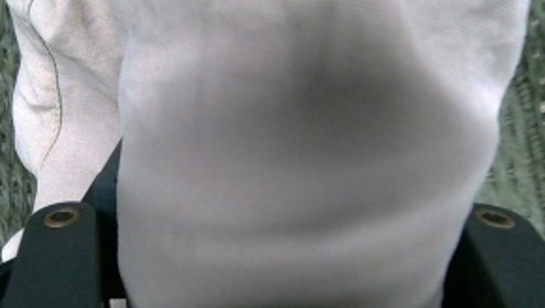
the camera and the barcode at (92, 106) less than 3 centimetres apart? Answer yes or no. This image doesn't seem to have a barcode in it.
